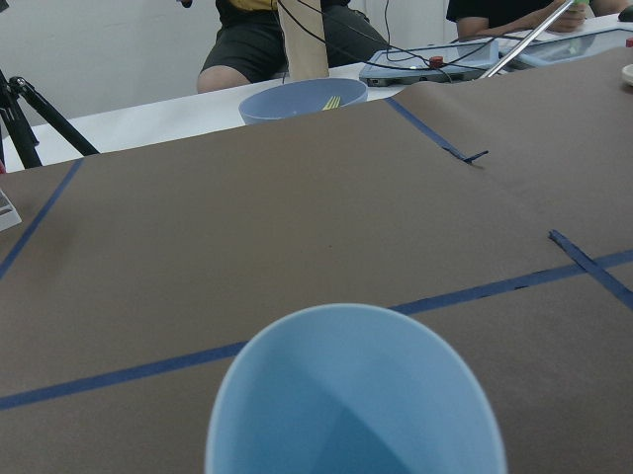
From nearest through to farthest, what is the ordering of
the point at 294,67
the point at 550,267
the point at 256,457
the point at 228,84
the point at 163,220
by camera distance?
the point at 256,457 → the point at 550,267 → the point at 163,220 → the point at 294,67 → the point at 228,84

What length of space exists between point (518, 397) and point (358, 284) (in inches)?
4.52

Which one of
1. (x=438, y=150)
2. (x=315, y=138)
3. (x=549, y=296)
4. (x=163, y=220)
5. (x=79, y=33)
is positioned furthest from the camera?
(x=79, y=33)

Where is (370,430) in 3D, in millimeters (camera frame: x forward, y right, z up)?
(178, 21, -74)

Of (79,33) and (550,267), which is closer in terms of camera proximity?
(550,267)

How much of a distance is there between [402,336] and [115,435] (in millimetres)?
157

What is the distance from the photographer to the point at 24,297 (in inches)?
13.19

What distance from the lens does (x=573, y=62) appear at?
620mm

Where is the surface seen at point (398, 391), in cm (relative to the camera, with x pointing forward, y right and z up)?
(16.4, 2.9, -5.4)

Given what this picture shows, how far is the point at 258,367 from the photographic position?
15.5cm

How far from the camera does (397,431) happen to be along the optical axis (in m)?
0.17

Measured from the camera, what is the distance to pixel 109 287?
0.33 m

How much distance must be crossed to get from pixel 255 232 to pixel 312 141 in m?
0.19

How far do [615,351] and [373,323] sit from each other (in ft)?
0.47

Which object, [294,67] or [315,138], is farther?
[294,67]

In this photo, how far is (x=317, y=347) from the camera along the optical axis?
0.546ft

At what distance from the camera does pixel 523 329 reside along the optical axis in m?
0.24

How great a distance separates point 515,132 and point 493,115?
0.06m

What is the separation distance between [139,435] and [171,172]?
1.093 feet

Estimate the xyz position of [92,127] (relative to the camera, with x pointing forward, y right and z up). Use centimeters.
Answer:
(107.4, -52.5, 26.2)

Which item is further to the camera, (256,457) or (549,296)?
(549,296)

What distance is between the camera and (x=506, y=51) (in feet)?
3.32

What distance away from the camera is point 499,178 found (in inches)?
15.08
